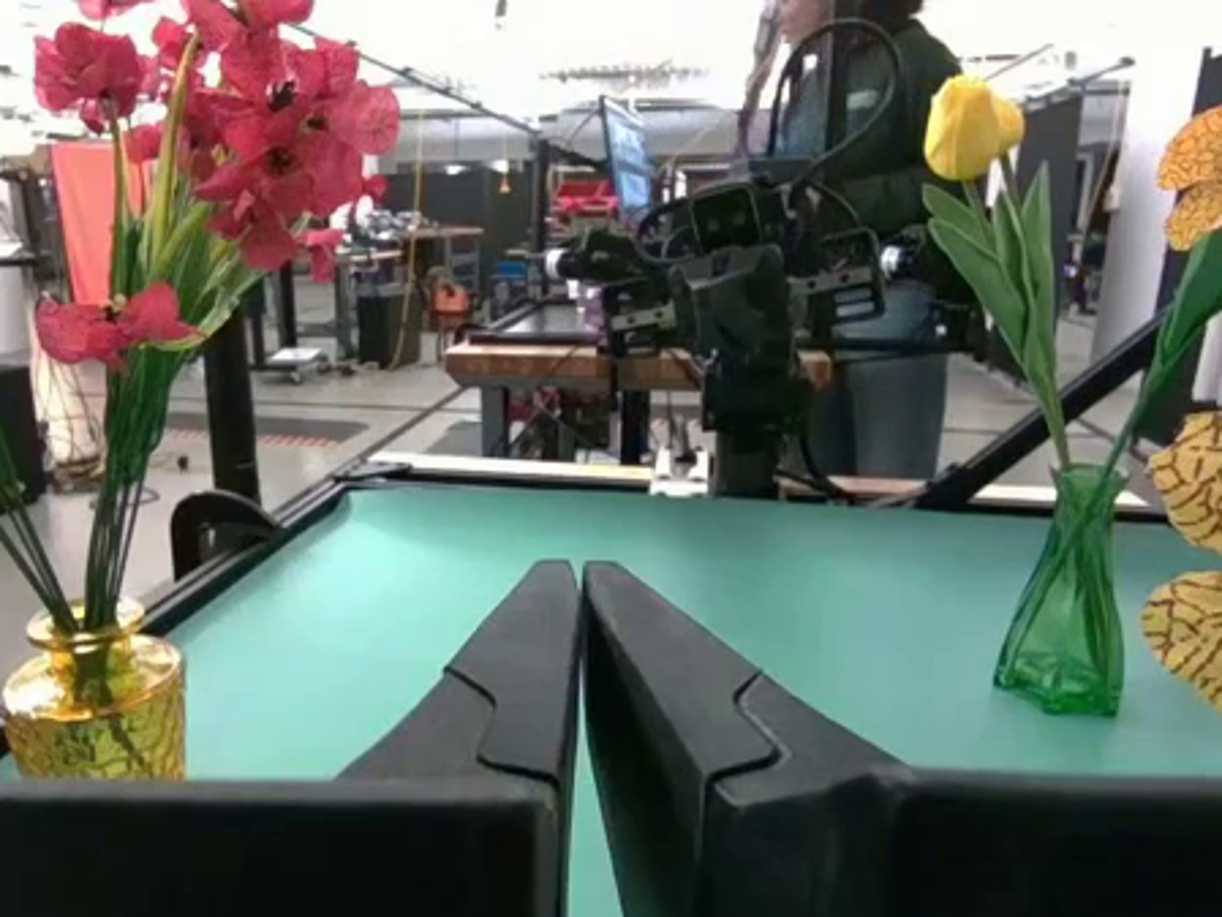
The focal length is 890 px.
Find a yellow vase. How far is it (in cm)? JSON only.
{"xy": [91, 700], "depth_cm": 35.2}
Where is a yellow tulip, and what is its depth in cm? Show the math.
Position in the image: (972, 118)
Edges: (931, 106), (998, 157)
Span in pixels = sqrt((998 - 931)**2 + (157 - 106)**2) = 84 px
Physical span ~ 4.1 cm
Depth = focal length * physical span / span in pixels = 890 * 4.1 / 84 = 43.4 cm
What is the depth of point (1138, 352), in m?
0.646
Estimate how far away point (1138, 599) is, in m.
0.584
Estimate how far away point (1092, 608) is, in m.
0.459
